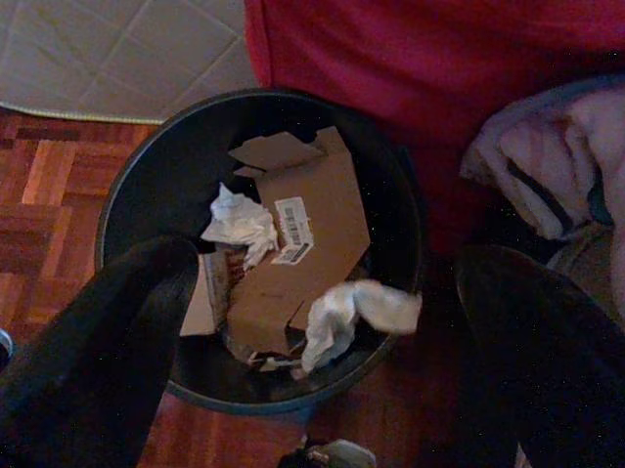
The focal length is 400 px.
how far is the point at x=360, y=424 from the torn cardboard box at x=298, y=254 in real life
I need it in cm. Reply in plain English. The Euclidean distance from the torn cardboard box at x=298, y=254 to the point at x=360, y=424 measures 26.2 cm.
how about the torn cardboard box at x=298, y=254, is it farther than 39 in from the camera no
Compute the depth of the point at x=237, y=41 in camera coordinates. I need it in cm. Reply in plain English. The z-distance from the camera to the point at x=237, y=41 is 46.0 cm.
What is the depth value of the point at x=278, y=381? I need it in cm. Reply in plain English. Seen from the camera, the point at x=278, y=381 lies at a depth of 34.6 cm.
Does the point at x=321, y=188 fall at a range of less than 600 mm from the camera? yes
